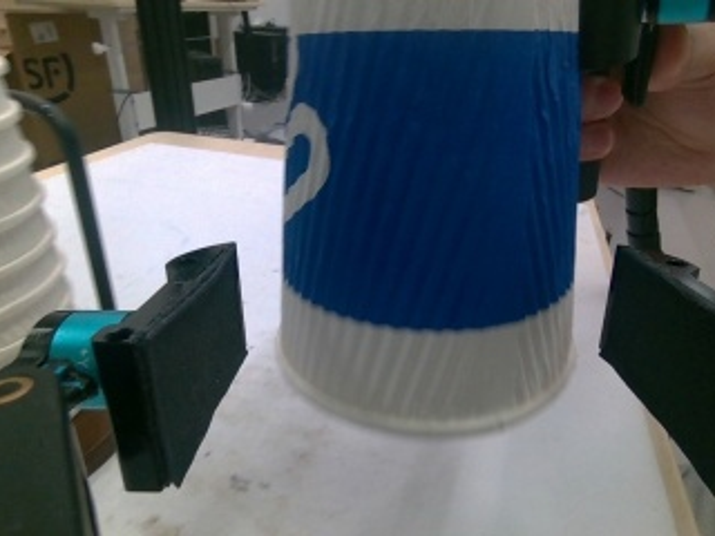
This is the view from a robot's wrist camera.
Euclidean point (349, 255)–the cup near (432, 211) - 0.7 inches
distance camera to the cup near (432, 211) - 3.2 inches
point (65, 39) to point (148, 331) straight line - 104.8 inches
